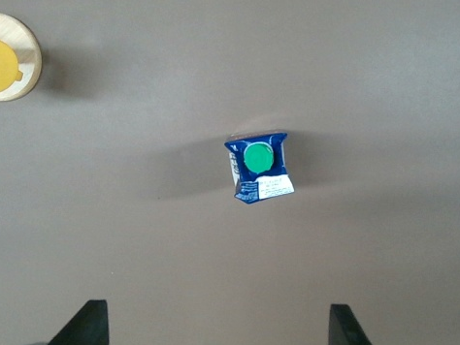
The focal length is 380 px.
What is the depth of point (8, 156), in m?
0.607
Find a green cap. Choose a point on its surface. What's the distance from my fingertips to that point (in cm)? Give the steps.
Where the fingertips would meet: pixel (219, 324), depth ≈ 16.4 cm
Green cap: pixel (257, 154), depth ≈ 40.3 cm
Forward = object depth − fingertip depth = 40.3 − 16.4 = 23.9 cm
Right of the fingertips ≈ 2.6 cm
Down from the fingertips ≈ -9.2 cm
Straight-line distance = √(forward² + right² + down²) = √(23.9² + 2.6² + (-9.2)²) = 25.7 cm
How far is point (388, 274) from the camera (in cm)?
64.4
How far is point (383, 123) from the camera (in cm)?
60.2
